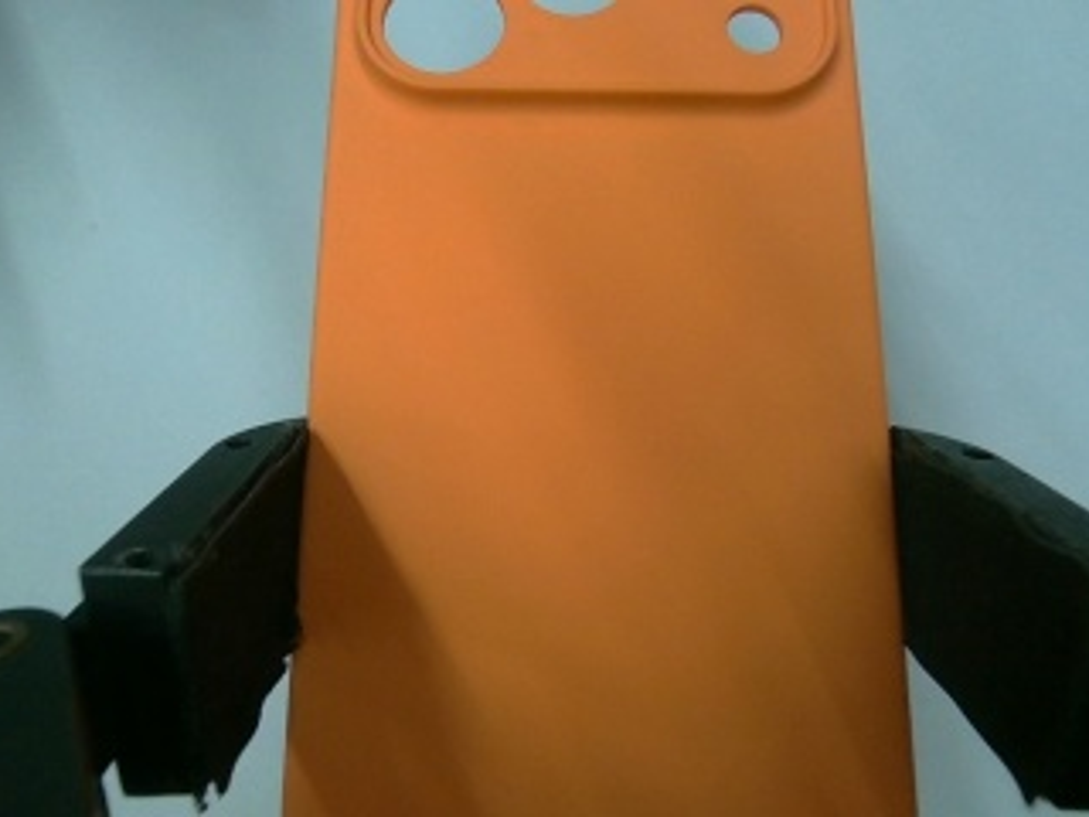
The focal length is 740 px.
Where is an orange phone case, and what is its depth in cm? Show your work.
Position in the image: (604, 611)
Opposite edges: (311, 408), (883, 408)
Span in the image = 883 − 311 = 572 px
True span ≈ 6.4 cm
Depth = focal length × true span / span in the image = 740 × 6.4 / 572 = 8.3 cm
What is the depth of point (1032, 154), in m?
0.19
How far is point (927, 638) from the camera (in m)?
0.08
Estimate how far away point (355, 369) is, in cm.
8.4
